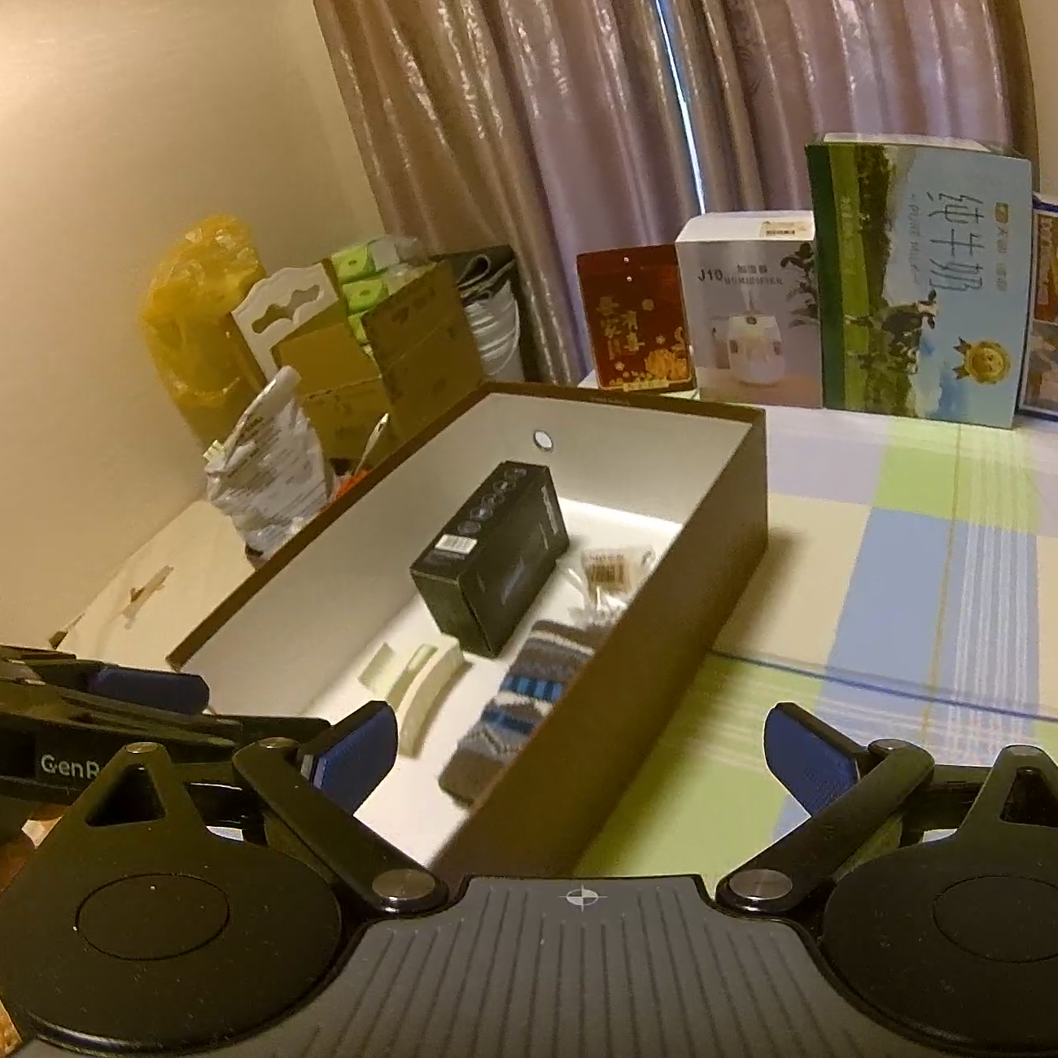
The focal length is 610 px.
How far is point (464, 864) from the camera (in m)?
0.204
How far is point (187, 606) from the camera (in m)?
1.063
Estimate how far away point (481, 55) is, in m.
1.139
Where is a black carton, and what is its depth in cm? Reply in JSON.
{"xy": [494, 556], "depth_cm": 39.9}
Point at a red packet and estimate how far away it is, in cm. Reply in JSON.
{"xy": [630, 288], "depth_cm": 57.3}
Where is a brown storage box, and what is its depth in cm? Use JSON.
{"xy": [290, 637], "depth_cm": 38.6}
